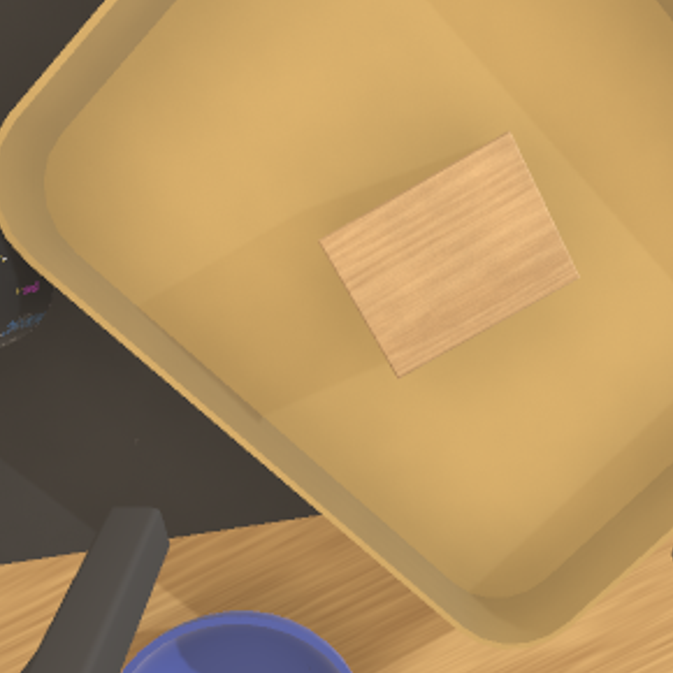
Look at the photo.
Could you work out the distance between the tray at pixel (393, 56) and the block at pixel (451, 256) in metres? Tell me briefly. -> Best guess: 0.069m.
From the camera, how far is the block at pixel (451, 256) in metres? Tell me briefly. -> About 0.208m from the camera.
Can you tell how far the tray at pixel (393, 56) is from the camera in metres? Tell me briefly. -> Somewhere near 0.230m.
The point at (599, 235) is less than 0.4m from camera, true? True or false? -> true
